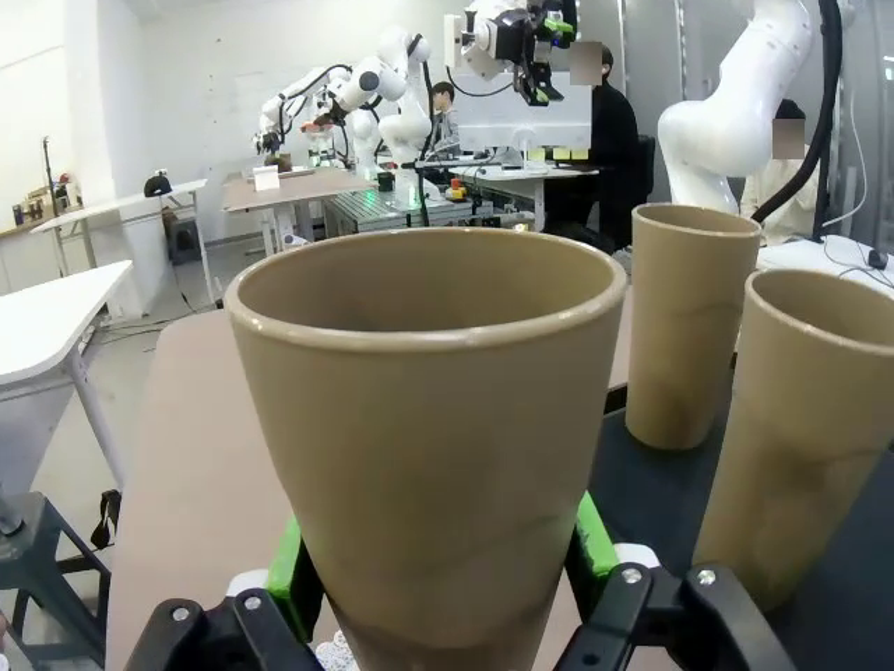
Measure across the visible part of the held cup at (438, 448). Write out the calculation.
Physical size: about 5.8 cm
Edge pixels: (270, 451), (594, 447)
Size in pixels = sqrt((594 - 270)^2 + (451 - 447)^2) = 324 px
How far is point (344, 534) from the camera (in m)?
0.08
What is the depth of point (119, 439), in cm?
179.8
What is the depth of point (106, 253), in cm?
286.8
